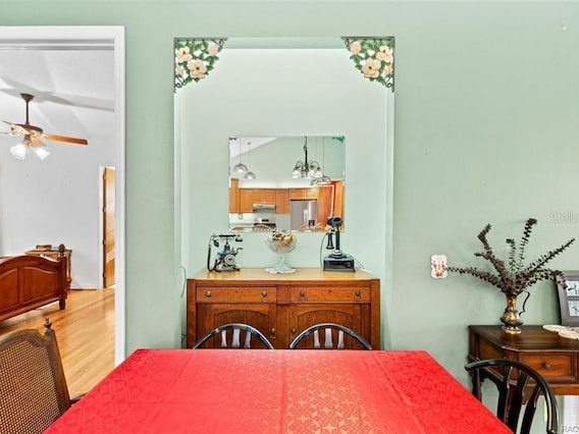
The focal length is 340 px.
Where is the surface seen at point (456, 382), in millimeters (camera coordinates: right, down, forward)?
(641, 637, 1315)

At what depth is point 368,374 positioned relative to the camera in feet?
4.53

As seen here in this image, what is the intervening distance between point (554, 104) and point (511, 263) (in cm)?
94

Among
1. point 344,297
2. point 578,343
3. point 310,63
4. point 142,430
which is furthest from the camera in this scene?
point 310,63

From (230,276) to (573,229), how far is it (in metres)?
2.11

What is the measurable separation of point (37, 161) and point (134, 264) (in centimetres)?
560

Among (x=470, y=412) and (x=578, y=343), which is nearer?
(x=470, y=412)

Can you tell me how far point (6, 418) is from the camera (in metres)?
1.11

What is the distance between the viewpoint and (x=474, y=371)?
1454 millimetres

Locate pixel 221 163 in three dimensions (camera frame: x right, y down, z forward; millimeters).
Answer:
(-571, -450, 2839)

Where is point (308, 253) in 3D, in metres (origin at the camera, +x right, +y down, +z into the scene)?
(0.16, 0.30, 2.86)

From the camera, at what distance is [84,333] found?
4002mm

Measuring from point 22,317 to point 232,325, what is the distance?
4.44m

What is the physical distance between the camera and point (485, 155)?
1.96 metres

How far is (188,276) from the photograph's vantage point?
2625 mm

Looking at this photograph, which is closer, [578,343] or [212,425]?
[212,425]

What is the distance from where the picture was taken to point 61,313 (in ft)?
15.7

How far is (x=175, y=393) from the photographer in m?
1.22

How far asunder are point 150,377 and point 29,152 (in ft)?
20.8

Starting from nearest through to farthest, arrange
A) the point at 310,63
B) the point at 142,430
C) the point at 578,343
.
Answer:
the point at 142,430, the point at 578,343, the point at 310,63

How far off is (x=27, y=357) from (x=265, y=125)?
85.6 inches

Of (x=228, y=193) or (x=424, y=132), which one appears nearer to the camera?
(x=424, y=132)

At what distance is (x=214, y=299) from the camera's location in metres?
2.24
